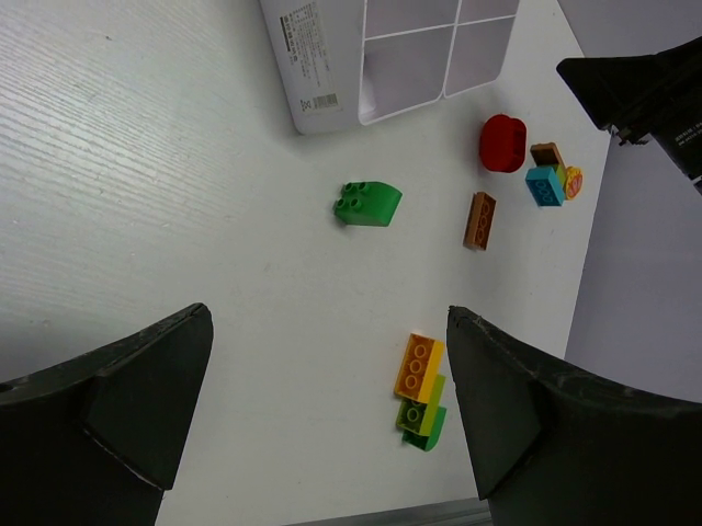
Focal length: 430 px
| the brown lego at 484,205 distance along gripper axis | 29.3 cm |
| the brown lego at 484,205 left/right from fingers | Right 16.8 cm |
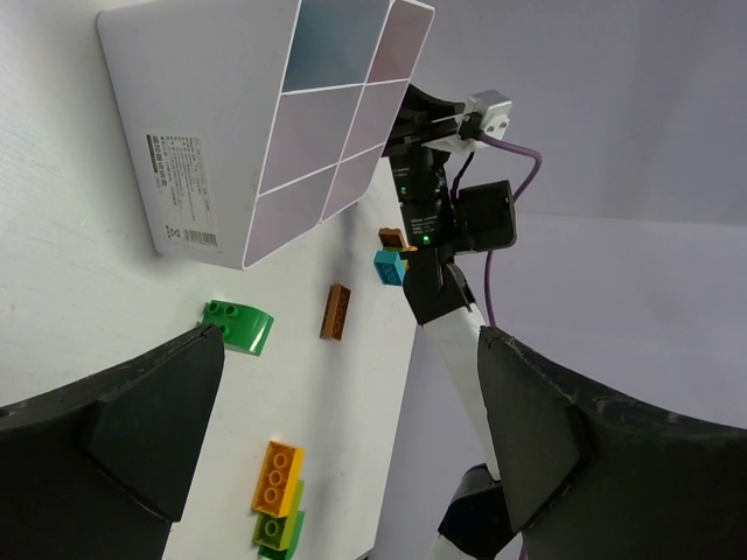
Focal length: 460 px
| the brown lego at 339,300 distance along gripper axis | 24.4 cm |
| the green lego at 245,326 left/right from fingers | Left 8.3 cm |
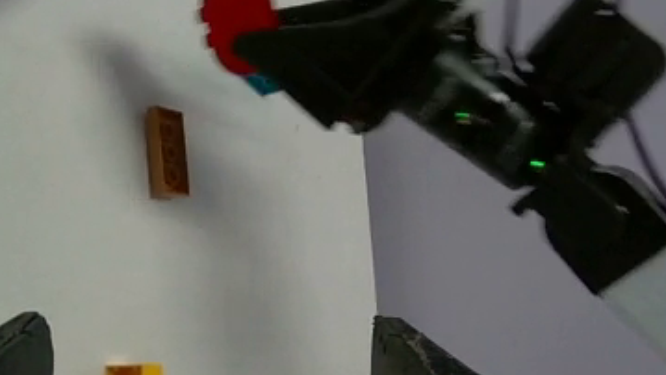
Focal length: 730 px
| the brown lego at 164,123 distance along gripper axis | 32.2 cm |
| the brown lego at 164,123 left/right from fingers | Left 4.8 cm |
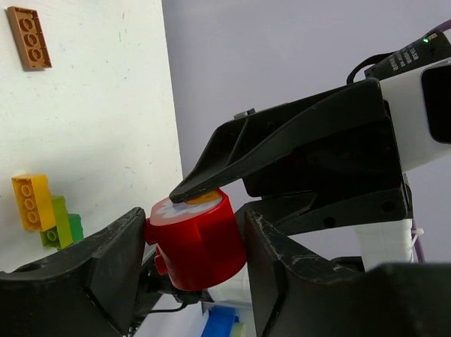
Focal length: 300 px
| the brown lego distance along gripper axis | 27.1 cm |
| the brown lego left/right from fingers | Left 20.3 cm |
